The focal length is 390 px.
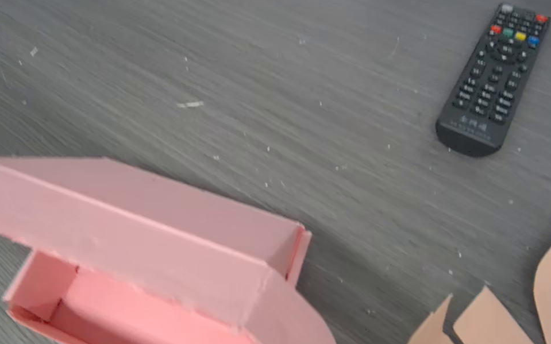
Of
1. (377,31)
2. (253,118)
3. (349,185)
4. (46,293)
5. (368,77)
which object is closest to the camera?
(46,293)

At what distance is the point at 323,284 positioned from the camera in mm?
255

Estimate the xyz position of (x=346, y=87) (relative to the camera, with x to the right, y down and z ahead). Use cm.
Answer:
(5.9, -6.8, 35.4)

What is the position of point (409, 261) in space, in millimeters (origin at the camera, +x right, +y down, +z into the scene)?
(87, 57, 266)

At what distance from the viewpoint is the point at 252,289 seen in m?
0.119

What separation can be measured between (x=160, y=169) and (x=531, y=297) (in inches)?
10.53

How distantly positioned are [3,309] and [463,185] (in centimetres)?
33.7

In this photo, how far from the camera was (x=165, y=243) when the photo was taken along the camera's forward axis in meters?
0.129

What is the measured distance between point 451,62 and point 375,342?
0.248 metres

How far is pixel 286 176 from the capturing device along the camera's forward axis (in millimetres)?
301

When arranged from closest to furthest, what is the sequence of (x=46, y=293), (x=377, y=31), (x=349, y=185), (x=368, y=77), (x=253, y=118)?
1. (x=46, y=293)
2. (x=349, y=185)
3. (x=253, y=118)
4. (x=368, y=77)
5. (x=377, y=31)

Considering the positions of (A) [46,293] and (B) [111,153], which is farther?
(B) [111,153]

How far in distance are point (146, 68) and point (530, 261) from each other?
1.117 feet

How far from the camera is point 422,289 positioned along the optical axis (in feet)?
0.837

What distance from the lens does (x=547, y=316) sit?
9.53 inches

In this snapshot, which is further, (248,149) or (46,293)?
(248,149)

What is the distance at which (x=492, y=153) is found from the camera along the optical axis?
29.6 centimetres

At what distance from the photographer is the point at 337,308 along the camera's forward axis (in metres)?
0.246

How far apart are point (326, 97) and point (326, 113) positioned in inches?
0.71

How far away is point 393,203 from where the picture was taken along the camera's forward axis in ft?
0.951

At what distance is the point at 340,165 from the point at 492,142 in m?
0.103

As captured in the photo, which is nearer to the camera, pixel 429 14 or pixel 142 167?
pixel 142 167

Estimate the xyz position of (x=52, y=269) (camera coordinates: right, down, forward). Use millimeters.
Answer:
(-144, 59, 230)
